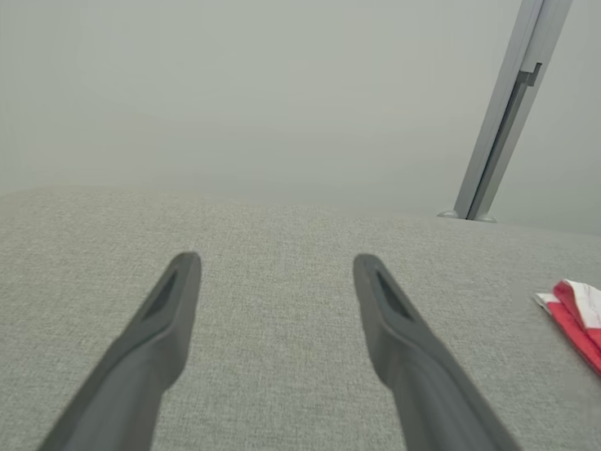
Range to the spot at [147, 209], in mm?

roughly 393mm

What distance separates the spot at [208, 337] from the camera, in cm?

roughly 24.0cm

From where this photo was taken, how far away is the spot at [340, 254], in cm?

roughly 34.0cm

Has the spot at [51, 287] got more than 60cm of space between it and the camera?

no

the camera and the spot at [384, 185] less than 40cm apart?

no

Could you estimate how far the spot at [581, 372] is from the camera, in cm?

roughly 24.3cm

